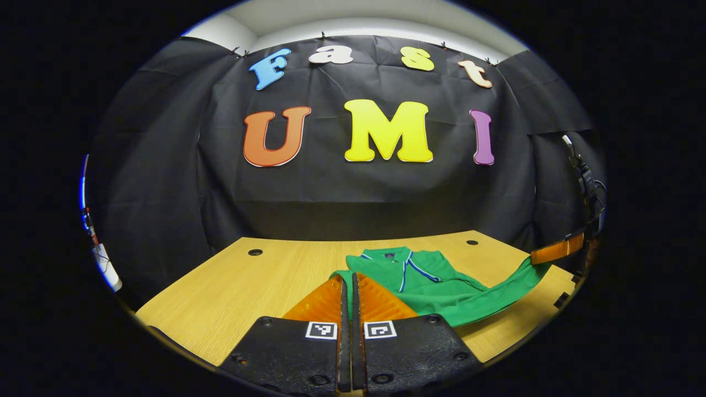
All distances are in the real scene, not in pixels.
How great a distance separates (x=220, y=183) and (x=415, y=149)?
817mm

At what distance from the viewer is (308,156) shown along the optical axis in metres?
0.641

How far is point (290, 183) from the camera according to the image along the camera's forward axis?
64.1 cm

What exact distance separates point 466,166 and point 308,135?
2.180 feet

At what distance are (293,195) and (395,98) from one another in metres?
0.623

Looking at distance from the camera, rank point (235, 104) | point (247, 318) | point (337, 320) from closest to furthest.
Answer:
point (337, 320) < point (247, 318) < point (235, 104)

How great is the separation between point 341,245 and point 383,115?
600 mm

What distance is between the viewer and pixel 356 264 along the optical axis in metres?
0.459

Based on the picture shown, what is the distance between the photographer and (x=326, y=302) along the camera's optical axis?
0.096 metres

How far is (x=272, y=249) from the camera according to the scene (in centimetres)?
57.0

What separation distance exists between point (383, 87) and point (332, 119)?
0.285 m

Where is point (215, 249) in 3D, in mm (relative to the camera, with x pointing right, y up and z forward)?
(-656, -256, 647)

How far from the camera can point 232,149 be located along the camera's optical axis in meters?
0.602

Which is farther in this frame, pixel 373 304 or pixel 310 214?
pixel 310 214

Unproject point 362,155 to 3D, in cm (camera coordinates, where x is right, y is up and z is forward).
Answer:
(4.2, 20.1, 63.7)

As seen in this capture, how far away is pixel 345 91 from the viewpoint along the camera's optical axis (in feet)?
2.028

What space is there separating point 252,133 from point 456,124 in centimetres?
87.5

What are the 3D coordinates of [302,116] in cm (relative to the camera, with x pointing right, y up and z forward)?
(-20.0, 40.6, 63.2)

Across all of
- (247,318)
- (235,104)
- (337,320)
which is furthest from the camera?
(235,104)

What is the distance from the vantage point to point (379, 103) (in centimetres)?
61.4

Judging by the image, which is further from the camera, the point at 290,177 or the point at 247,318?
the point at 290,177

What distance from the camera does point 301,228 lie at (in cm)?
67.0

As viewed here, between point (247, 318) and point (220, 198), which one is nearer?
point (247, 318)
